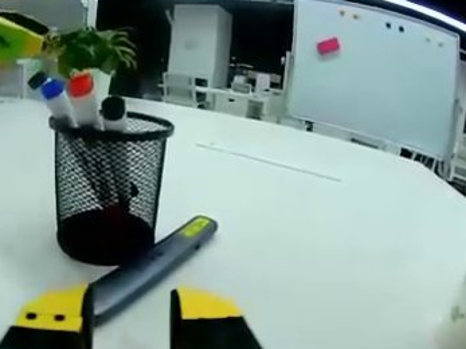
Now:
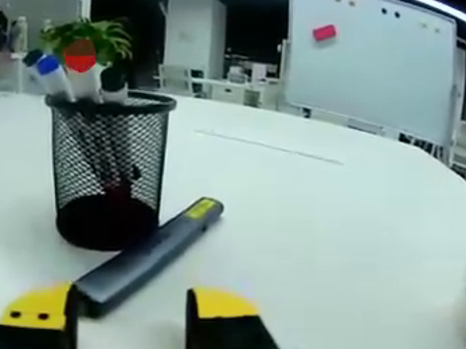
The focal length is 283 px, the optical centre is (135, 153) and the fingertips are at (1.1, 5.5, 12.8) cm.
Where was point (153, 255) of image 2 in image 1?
[147, 272]
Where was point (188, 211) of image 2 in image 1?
[183, 229]
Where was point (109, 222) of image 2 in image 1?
[107, 237]
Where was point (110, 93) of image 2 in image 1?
[111, 121]
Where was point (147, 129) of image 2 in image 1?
[144, 154]
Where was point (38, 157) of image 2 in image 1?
[39, 169]
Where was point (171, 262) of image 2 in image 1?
[164, 279]
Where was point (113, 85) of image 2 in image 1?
[114, 113]
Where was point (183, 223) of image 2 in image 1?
[177, 241]
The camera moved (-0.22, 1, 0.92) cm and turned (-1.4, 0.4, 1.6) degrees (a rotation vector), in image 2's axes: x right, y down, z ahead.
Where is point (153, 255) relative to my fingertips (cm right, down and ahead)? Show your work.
Match in image 1: (147, 272)
Lens distortion: small
With the camera's turn undone = (147, 272) rotated by (1.4, -0.4, -1.6) degrees = (148, 264)
Parallax in y = 264 − 255 = 9 px, too small to triangulate
Depth ≈ 16.0 cm
Right of the camera ≈ 1.1 cm
Down from the camera ≈ 6.1 cm
From the fingertips = (right, down, depth) − fingertips = (1.1, 6.1, 16.0) − (1.1, 5.5, 12.8) = (0.0, 0.6, 3.2) cm
Between the fingers? no
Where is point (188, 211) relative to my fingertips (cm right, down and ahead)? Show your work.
Match in image 1: (183, 229)
Lens distortion: small
With the camera's turn undone = (183, 229) rotated by (1.4, -0.4, -1.6) degrees = (183, 220)
Parallax in y = 220 − 211 = 9 px, too small to triangulate
Depth ≈ 21.4 cm
Right of the camera = (x − centre x) × depth ÷ focal length = (188 − 135) × 21.4 ÷ 283 = 4.0 cm
Down from the camera = (y − centre y) × depth ÷ focal length = (211 − 153) × 21.4 ÷ 283 = 4.4 cm
From the fingertips = (right, down, depth) − fingertips = (4.0, 4.4, 21.4) − (1.1, 5.5, 12.8) = (2.9, -1.1, 8.6) cm
Between the fingers? no
